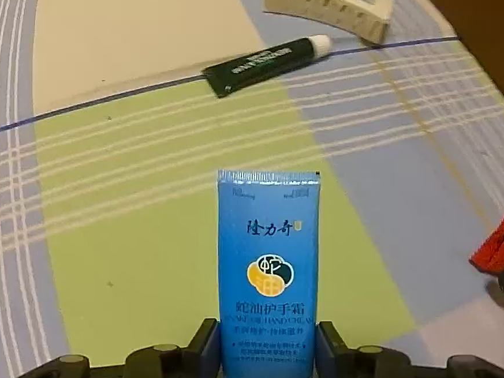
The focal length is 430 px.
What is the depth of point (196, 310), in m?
0.181
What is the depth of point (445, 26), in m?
0.294
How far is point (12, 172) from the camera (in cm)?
19.8
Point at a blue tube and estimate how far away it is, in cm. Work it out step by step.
Location: (267, 211)
Edge pixels: (219, 308), (315, 310)
Span in pixels = sqrt((315 - 219)**2 + (310 - 308)**2) = 96 px
Real span ~ 3.0 cm
Depth = focal length * real span / span in pixels = 430 * 3.0 / 96 = 13.4 cm
